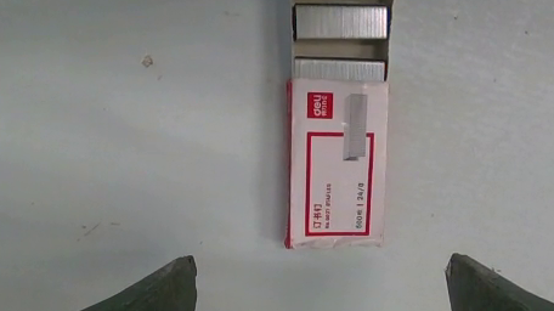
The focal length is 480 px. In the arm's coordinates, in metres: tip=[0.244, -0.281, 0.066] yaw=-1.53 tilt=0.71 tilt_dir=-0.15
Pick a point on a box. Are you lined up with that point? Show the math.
Box: pixel (341, 5)
Where the gripper would land if lowered straight down: (303, 226)
Offset right in the image ≈ 0.017 m
Offset up in the image ≈ 0.086 m
Image right, in the arm's axes = (cos(yaw), sin(yaw)) = (cos(-1.53), sin(-1.53)) = (0.041, -0.999)
Image up, in the arm's axes = (-sin(yaw), cos(yaw)) = (0.999, 0.041)
Move = offset right * image right + offset up * image up = 0.017 * (0.041, -0.999) + 0.086 * (0.999, 0.041) = (0.087, -0.013) m
Goal = tip + move = (0.244, -0.281) + (0.087, -0.013) = (0.331, -0.294) m
Distance to move = sqrt(0.087^2 + (-0.013)^2) = 0.088 m
Lined up (within 0.02 m)? 0.088 >= 0.02, so no
